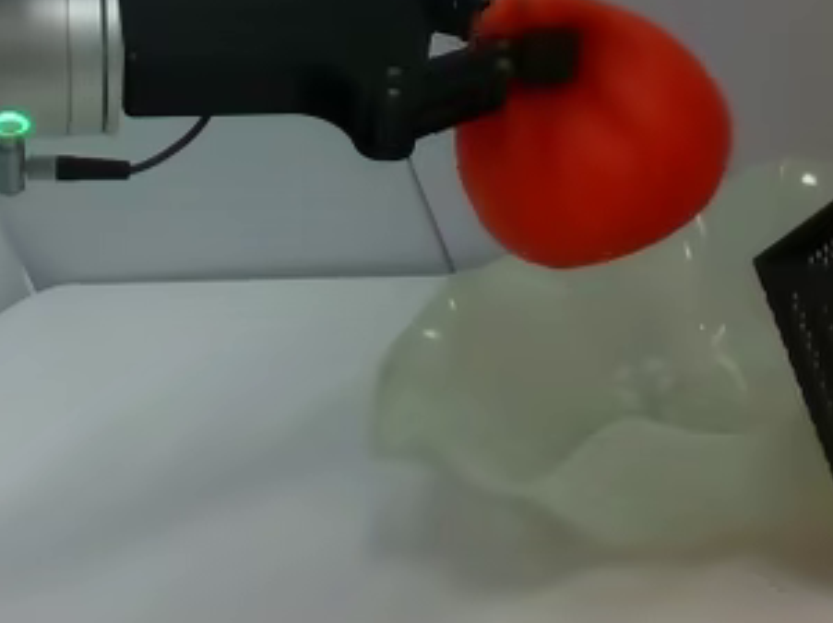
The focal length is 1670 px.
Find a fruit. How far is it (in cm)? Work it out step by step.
Pixel: (590, 125)
Edges: (546, 267), (631, 12)
Apparent span = sqrt((631 - 546)**2 + (267 - 12)**2) = 269 px
True span ~ 7.9 cm
Distance = focal length * true span / apparent span = 1670 * 7.9 / 269 = 49.0 cm
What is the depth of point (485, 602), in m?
0.55
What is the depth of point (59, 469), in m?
0.81
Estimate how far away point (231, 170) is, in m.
0.95
